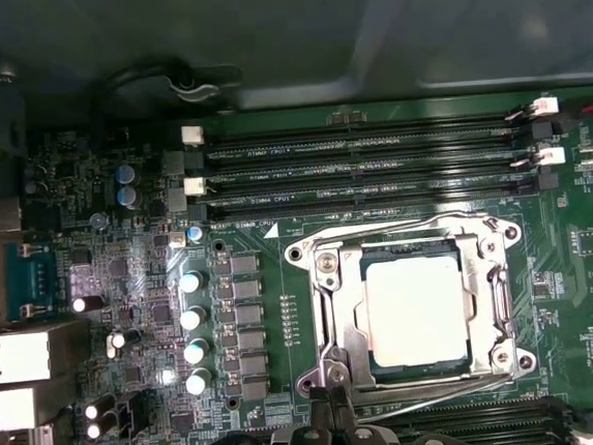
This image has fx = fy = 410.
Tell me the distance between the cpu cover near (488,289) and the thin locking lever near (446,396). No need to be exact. Approximately 49mm.
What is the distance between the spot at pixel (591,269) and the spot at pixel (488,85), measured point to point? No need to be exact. Approximately 93mm.
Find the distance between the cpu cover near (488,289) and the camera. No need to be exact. Approximately 169mm.
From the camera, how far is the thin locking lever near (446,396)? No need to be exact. Approximately 169mm.
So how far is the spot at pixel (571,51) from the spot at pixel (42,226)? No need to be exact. Approximately 216mm.
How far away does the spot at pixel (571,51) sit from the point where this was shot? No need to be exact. Approximately 151mm.
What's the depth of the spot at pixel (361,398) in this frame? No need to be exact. Approximately 169mm.
